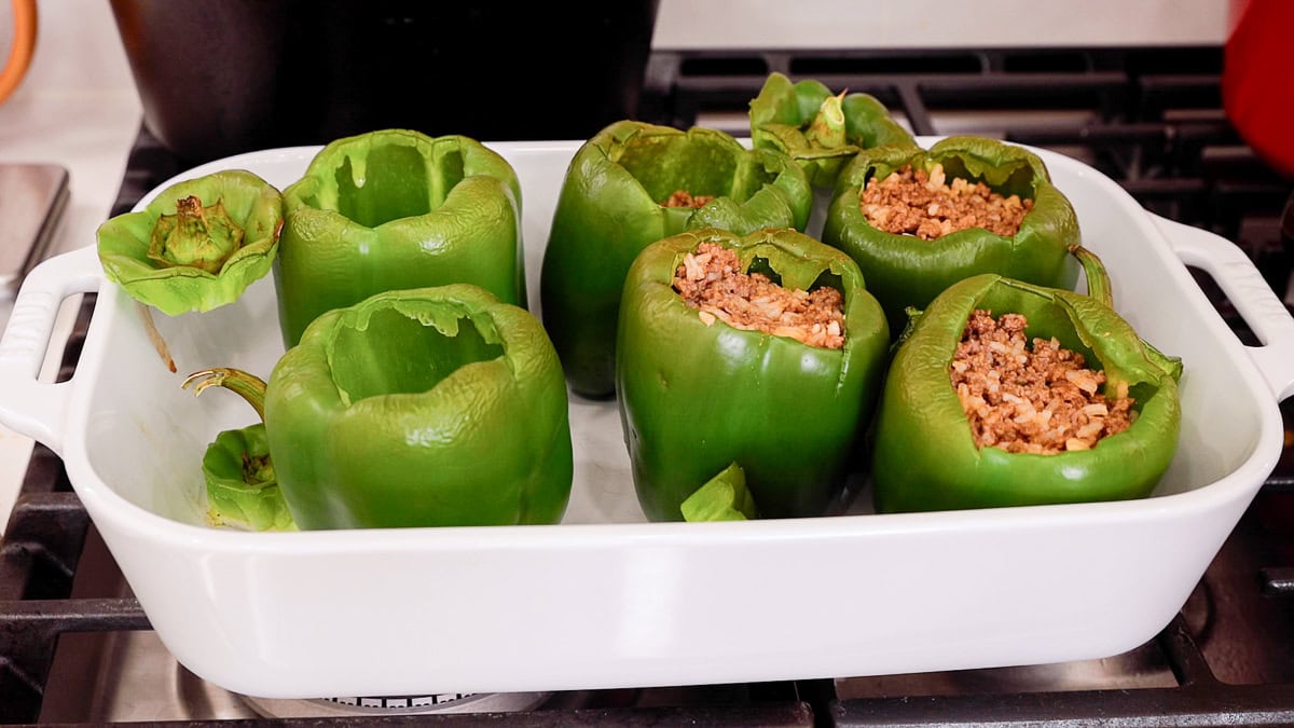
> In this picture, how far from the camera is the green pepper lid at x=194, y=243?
I'd estimate 58.9 centimeters.
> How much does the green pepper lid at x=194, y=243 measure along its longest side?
Best guess, 5.9 centimeters.
